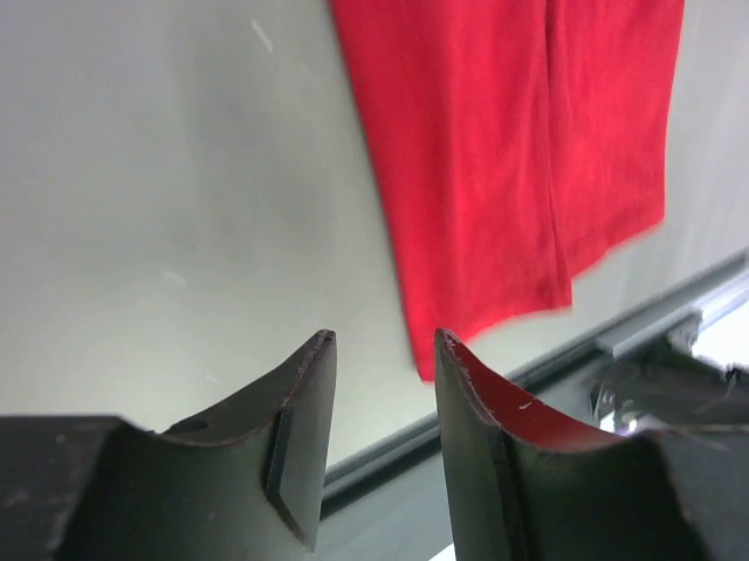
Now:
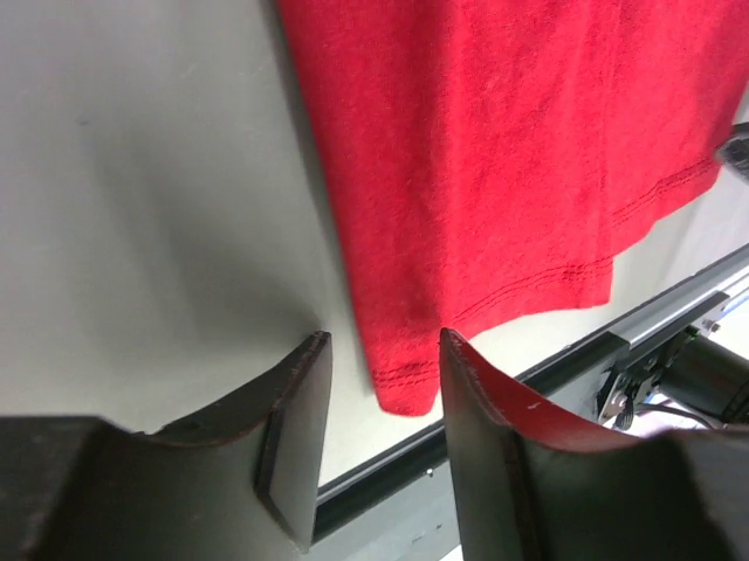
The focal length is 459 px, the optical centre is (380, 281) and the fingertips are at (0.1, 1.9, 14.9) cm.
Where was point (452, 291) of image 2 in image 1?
[465, 294]
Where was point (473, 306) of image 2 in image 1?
[479, 306]
